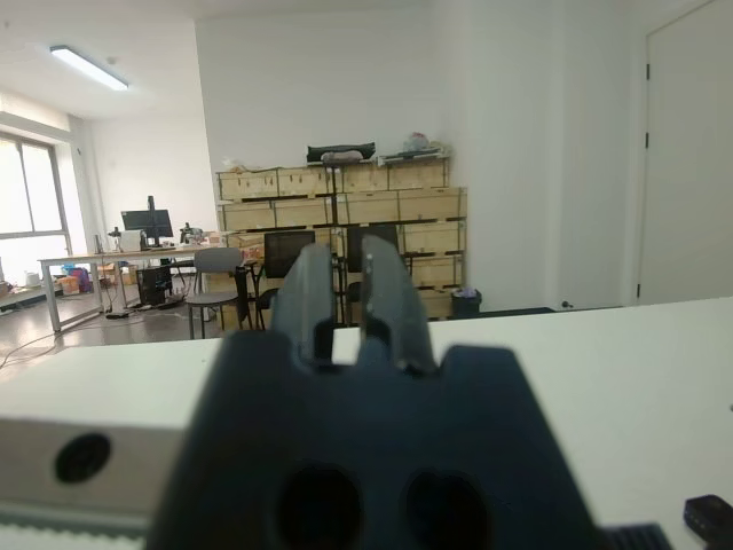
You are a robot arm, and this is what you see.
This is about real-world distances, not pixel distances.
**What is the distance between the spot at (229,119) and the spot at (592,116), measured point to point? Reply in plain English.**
Somewhere around 2.77 meters.

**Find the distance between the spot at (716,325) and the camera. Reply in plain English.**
Around 0.57 meters.

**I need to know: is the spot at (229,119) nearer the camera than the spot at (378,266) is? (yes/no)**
no

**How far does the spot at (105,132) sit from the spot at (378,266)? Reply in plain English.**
They're about 6.11 meters apart.

